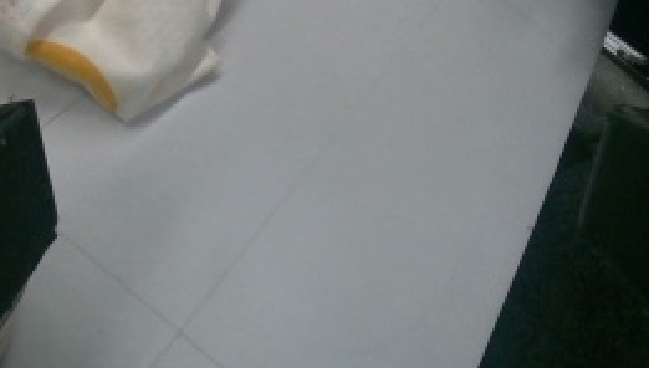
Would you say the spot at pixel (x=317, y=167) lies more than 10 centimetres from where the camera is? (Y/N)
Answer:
Y
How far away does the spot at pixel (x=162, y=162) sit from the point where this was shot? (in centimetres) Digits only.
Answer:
21.8
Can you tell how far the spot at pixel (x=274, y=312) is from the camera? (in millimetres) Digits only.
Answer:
210
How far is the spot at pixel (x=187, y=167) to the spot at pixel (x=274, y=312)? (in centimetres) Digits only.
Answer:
6.9
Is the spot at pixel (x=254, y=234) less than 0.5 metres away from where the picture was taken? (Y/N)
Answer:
Y
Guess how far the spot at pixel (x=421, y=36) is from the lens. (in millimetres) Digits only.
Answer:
321
